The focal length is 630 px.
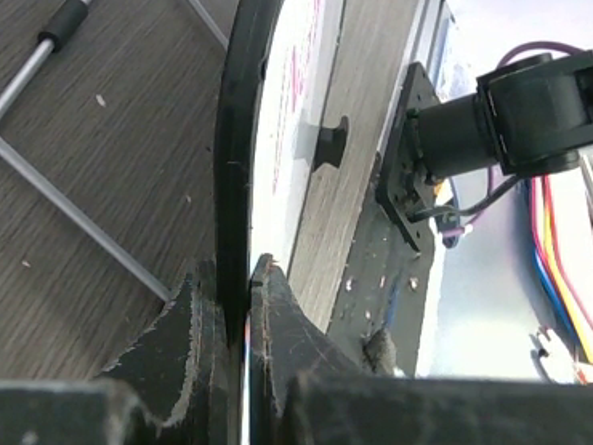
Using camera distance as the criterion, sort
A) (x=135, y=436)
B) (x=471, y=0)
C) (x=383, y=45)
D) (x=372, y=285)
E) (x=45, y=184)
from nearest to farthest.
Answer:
(x=135, y=436) < (x=45, y=184) < (x=372, y=285) < (x=383, y=45) < (x=471, y=0)

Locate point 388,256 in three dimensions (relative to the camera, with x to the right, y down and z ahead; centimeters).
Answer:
(6.7, 2.5, 46.9)

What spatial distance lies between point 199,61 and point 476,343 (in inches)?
15.49

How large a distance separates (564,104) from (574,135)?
22mm

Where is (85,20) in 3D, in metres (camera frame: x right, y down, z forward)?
(-0.090, -0.087, 0.260)

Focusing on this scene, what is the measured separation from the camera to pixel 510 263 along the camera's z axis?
2.460ft

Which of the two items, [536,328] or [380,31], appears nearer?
[380,31]

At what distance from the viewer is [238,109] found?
0.321 feet

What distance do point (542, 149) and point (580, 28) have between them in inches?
15.69

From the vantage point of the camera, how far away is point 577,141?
45.3 cm

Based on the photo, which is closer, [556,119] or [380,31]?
[556,119]

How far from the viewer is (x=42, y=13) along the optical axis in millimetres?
240

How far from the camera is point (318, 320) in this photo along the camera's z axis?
370mm

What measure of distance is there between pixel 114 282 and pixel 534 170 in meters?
0.34

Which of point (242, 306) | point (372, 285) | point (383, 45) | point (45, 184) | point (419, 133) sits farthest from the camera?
point (383, 45)

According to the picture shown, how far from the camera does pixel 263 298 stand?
0.385 ft

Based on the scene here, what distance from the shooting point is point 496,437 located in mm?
35

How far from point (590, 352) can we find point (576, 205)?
26.2 cm

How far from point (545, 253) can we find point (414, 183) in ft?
1.23

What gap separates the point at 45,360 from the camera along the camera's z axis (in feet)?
0.69

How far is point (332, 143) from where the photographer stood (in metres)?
0.38

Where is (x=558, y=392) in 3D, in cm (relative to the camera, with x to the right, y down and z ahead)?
(1.5, 1.0, 3.7)

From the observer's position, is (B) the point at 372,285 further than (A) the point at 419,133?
No
